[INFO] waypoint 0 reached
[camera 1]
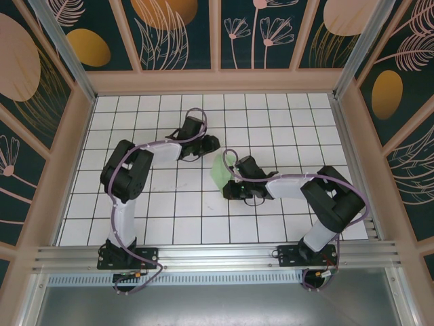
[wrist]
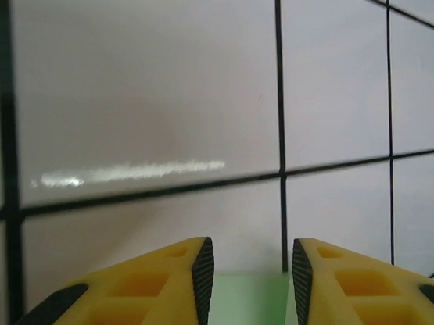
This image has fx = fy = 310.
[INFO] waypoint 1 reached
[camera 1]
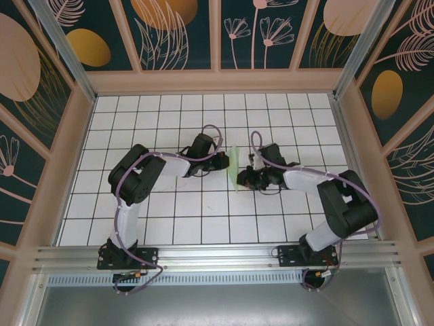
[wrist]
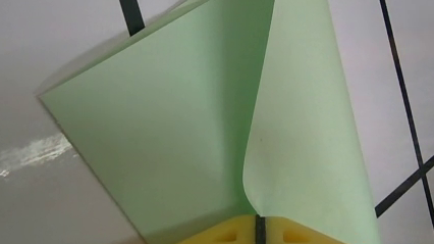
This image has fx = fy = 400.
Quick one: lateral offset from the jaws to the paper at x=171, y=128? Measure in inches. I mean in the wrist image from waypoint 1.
0.8 inches left.
